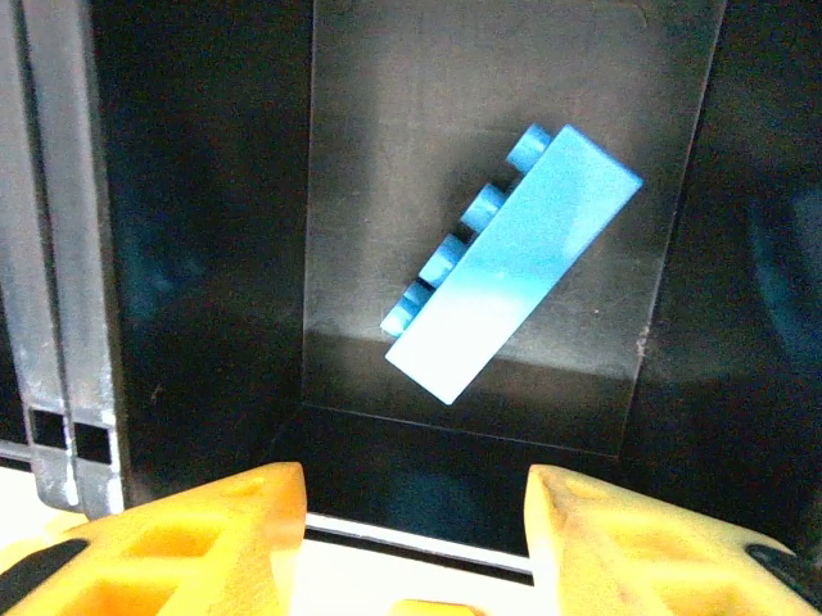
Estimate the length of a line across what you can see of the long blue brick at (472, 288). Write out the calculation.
Physical size ≈ 6.2 cm
Endpoints: (403, 371), (595, 144)
Size in pixels = √((595 − 403)² + (371 − 144)²) = 297 px
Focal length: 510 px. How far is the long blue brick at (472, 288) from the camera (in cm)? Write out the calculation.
Depth = focal length × physical size ÷ size in pixels = 510 × 6.2 ÷ 297 = 10.6 cm
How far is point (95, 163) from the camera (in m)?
0.07
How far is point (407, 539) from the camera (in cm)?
12.1
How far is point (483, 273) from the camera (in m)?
0.11
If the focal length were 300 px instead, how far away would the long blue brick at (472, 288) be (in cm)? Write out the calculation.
Depth = focal length × physical size ÷ size in pixels = 300 × 6.2 ÷ 297 = 6.3 cm
